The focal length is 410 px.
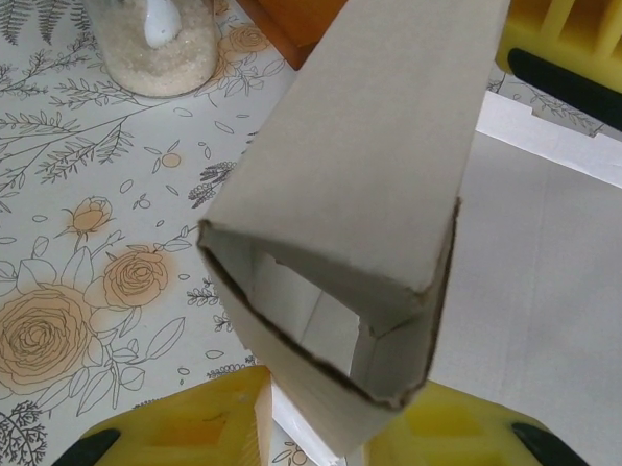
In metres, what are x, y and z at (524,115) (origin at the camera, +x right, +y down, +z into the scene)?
(0.124, -0.069, 0.236)

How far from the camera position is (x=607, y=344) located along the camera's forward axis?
19.1 cm

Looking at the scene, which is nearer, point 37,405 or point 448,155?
point 448,155

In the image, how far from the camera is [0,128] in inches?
7.96

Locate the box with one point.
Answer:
(366, 161)

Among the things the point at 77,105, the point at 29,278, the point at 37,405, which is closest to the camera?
the point at 37,405

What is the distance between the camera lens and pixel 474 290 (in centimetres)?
19.5

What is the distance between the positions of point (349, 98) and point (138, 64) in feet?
0.63

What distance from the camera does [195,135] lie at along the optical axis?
8.56 inches

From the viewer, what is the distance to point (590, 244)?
0.709 feet

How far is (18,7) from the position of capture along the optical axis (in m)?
0.25

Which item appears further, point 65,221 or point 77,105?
point 77,105

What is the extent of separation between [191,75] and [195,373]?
157 mm

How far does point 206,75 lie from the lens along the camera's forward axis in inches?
9.07

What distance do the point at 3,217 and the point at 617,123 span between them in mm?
223

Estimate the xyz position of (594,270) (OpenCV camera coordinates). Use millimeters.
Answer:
(146, 19, 209)

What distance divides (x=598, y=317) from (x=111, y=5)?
0.27 metres

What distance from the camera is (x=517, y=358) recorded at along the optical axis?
18.2 centimetres
